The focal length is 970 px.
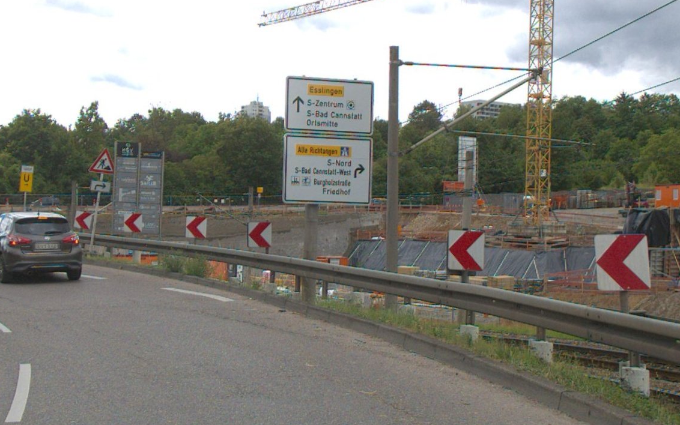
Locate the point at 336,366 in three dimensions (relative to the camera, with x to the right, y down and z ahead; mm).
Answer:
(-37, 1525, 10066)

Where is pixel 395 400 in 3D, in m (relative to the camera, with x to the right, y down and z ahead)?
(0.46, 1.50, 8.14)

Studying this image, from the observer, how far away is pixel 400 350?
1156 centimetres

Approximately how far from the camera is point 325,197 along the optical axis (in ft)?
60.9

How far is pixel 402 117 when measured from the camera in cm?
1903

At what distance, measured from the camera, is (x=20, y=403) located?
317 inches

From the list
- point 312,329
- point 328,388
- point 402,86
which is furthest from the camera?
point 402,86

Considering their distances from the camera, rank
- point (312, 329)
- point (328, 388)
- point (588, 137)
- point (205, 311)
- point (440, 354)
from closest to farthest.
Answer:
point (328, 388) → point (440, 354) → point (312, 329) → point (205, 311) → point (588, 137)

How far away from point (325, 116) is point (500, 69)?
3761mm

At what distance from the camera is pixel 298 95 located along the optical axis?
60.6ft

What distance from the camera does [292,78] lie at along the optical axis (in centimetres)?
1846

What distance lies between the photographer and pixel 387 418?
7.39 m

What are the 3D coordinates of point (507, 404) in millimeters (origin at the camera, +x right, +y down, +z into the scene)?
(1386, 1516, 8080)

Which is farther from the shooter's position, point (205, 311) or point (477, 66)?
point (477, 66)

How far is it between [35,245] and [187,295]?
4524mm

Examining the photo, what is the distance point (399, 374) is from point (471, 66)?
11004 millimetres

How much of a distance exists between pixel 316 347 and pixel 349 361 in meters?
1.18

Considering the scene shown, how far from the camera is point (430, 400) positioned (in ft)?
26.8

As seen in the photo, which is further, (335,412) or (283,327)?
(283,327)

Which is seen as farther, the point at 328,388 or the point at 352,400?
the point at 328,388

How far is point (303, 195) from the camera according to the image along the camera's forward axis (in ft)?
60.6

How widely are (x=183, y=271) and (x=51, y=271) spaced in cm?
323

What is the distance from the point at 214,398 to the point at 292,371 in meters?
1.53
